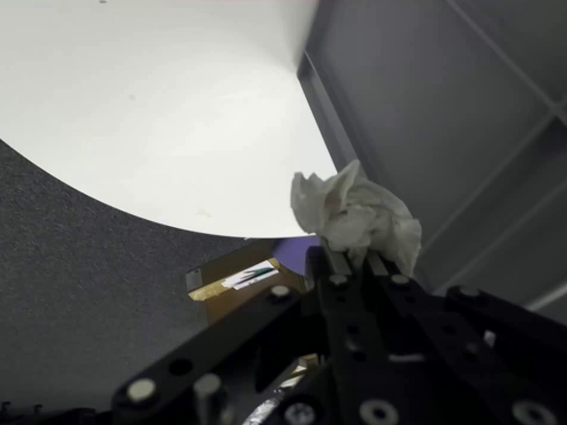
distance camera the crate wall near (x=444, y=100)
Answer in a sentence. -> The distance from the camera to the crate wall near (x=444, y=100) is 12.4 inches.
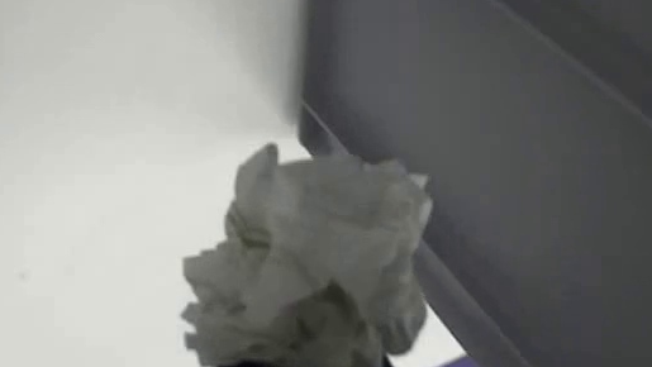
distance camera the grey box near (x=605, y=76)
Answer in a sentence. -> The distance from the camera to the grey box near (x=605, y=76) is 14.6 inches.
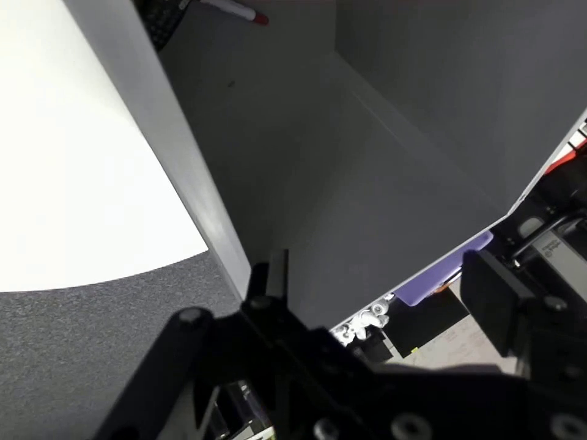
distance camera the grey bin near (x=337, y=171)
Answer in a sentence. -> The distance from the camera to the grey bin near (x=337, y=171) is 25.5 inches.
